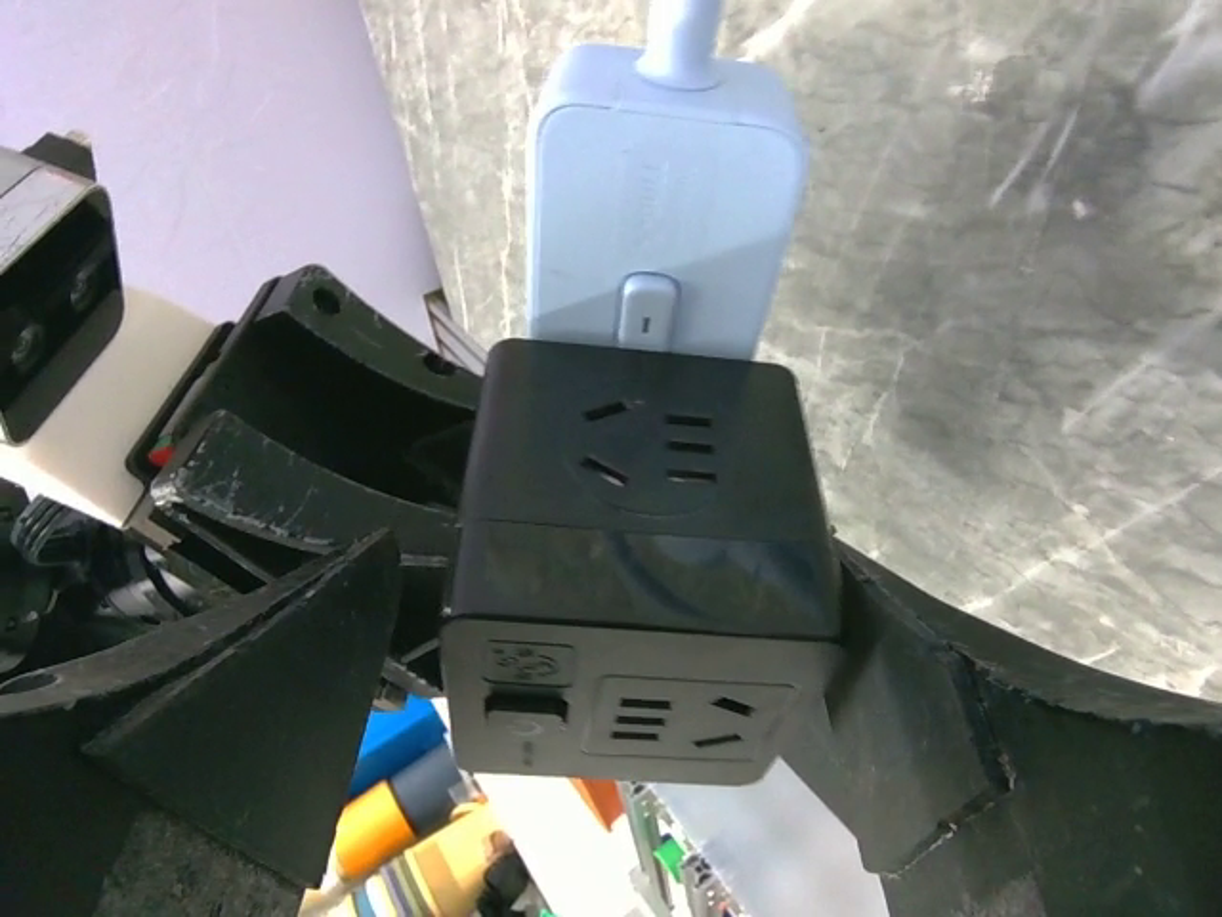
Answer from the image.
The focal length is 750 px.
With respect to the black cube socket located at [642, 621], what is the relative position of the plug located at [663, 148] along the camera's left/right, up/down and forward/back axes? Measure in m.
right: 0.004, up: 0.071, forward: 0.013
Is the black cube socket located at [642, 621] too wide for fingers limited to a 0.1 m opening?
No.
